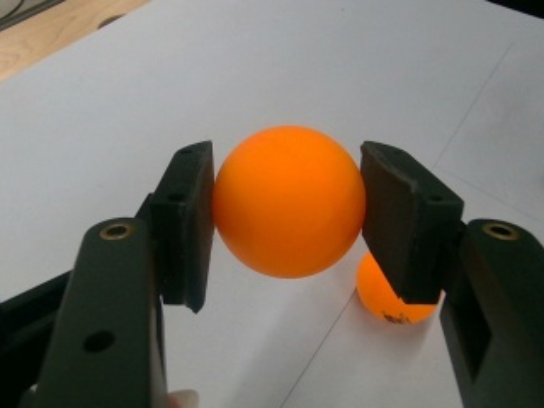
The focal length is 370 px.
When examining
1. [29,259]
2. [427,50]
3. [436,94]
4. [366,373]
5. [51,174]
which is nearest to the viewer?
[366,373]

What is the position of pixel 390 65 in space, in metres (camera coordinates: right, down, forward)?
(0.100, -0.117, 0.314)

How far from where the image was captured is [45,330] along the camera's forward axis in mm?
67

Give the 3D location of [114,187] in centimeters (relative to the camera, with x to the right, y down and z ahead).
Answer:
(-9.7, -1.0, 22.5)

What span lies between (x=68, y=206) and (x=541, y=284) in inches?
8.91

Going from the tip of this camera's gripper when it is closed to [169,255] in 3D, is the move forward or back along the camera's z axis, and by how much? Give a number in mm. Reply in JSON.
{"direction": "back", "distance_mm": 26}

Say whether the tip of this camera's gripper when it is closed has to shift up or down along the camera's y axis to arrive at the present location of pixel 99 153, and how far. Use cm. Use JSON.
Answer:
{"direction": "up", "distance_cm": 2.8}

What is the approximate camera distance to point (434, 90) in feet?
0.980

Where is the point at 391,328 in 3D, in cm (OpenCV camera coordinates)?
(6.1, 6.3, 18.8)

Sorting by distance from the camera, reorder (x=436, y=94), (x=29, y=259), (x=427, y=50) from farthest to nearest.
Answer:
(x=427, y=50) → (x=436, y=94) → (x=29, y=259)

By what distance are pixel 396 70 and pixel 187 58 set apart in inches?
6.88

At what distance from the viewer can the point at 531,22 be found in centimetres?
36.7

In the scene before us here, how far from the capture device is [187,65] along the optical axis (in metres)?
0.296

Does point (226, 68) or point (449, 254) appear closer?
point (449, 254)

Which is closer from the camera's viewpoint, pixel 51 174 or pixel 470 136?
pixel 51 174

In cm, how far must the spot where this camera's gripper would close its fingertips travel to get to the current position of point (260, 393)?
10.9

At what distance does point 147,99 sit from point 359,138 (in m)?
0.158

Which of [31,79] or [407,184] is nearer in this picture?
[407,184]

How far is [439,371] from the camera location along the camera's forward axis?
0.178 metres

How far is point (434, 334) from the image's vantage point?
7.40 inches

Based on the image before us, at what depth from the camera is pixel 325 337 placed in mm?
183

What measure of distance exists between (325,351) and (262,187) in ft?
0.389

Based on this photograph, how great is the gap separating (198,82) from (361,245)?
0.577ft

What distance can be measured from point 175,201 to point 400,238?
0.053 m

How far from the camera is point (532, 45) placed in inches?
13.58

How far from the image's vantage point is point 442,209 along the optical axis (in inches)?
3.11

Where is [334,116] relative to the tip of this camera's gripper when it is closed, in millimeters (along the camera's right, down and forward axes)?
(44, -60, 166)
